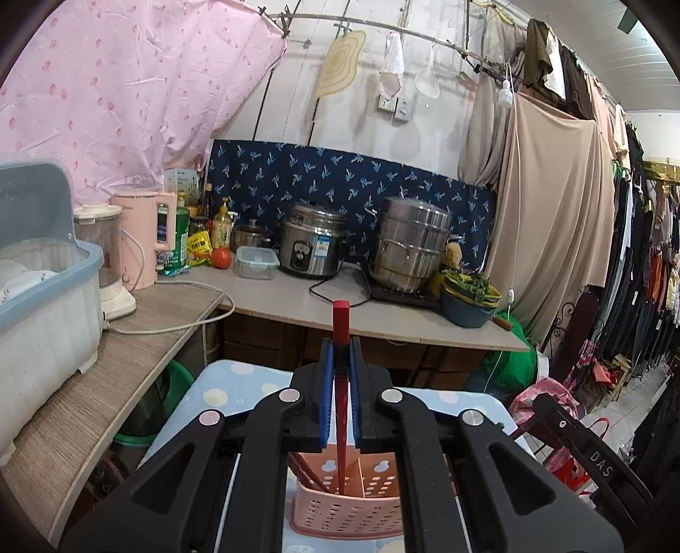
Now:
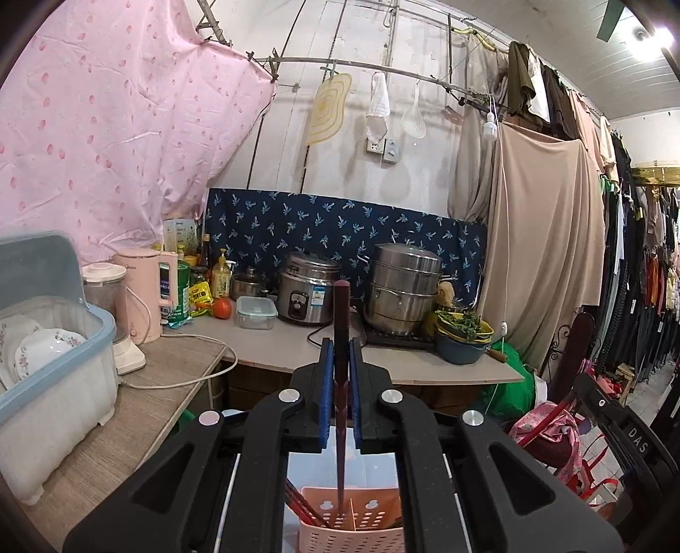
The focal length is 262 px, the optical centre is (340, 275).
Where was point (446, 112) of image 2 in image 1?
[460, 78]
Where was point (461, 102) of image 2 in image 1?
[477, 70]
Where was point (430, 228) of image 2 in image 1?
[439, 189]
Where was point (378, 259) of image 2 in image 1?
[386, 211]
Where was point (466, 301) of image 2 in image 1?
[473, 265]
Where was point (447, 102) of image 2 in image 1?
[462, 68]
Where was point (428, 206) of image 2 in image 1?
[438, 166]
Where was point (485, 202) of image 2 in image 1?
[496, 169]
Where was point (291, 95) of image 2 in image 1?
[302, 51]
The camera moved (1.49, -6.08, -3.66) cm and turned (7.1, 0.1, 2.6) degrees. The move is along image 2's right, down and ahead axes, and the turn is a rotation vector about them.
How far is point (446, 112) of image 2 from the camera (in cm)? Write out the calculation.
In image 1: (460, 78)
Lens distortion: too large to triangulate
Depth ≈ 124.3 cm
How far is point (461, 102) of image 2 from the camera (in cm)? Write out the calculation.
In image 1: (477, 70)
Lens distortion: too large to triangulate
Depth ≈ 112.1 cm
